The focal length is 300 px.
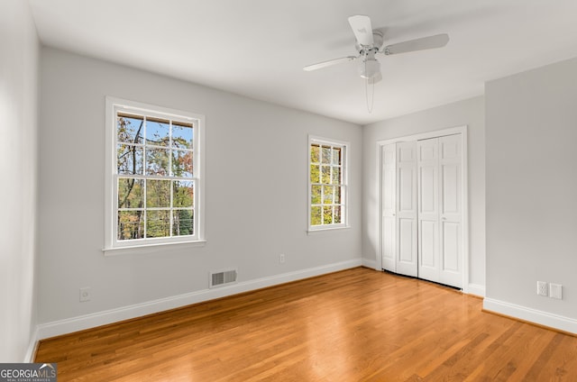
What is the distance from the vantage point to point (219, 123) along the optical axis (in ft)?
12.6

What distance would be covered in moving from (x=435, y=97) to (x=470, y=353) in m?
3.16

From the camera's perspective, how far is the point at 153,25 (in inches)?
94.6

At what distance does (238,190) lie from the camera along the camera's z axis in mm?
4020

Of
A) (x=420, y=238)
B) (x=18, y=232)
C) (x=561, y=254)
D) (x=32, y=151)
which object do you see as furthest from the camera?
(x=420, y=238)

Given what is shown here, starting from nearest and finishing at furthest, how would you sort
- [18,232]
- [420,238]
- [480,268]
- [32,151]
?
[18,232] → [32,151] → [480,268] → [420,238]

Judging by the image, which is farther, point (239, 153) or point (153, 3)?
point (239, 153)

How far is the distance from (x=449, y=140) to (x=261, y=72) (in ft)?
9.65

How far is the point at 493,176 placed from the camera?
136 inches

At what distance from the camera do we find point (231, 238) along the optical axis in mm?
3945

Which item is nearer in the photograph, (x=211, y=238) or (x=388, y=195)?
(x=211, y=238)

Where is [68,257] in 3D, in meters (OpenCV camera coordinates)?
(-2.10, 0.63, 2.82)

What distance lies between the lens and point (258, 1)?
82.6 inches

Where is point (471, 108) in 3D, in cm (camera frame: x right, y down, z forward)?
(253, -115, 411)

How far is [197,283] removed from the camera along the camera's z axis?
11.9 feet

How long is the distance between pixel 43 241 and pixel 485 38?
4.33 metres

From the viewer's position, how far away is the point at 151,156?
3398mm

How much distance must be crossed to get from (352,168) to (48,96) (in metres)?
4.45

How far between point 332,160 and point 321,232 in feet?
4.35

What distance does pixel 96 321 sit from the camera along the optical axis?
2.94 meters

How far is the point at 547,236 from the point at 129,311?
4.44 meters

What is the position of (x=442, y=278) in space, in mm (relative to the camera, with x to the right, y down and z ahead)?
(2308, 1320, 4441)

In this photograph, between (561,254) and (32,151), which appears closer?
(32,151)
